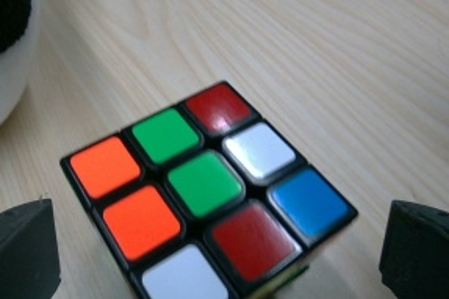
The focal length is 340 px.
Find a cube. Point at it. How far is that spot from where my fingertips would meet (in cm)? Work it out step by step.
Where the fingertips would meet: at (215, 207), depth ≈ 11.2 cm
Cube: at (210, 212), depth ≈ 9.2 cm
Forward = object depth - fingertip depth = 9.2 - 11.2 = -2.0 cm
Right of the fingertips ≈ -0.3 cm
Down from the fingertips ≈ 0.0 cm
Straight-line distance = √(forward² + right² + down²) = √((-2.0)² + (-0.3)² + 0.0²) = 2.0 cm
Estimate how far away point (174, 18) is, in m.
0.21
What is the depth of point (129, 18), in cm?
21.5
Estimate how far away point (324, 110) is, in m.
0.18
